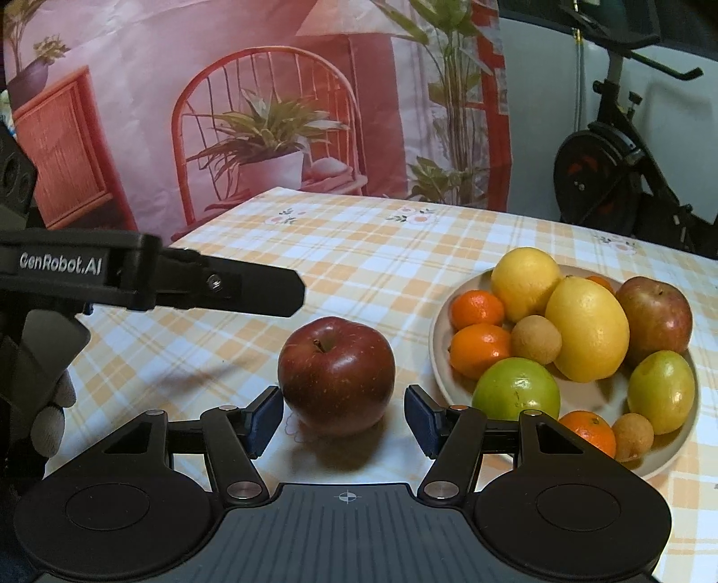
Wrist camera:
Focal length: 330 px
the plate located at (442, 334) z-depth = 20.6cm.
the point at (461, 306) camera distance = 20.7cm.
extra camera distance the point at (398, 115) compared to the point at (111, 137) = 22.1cm.
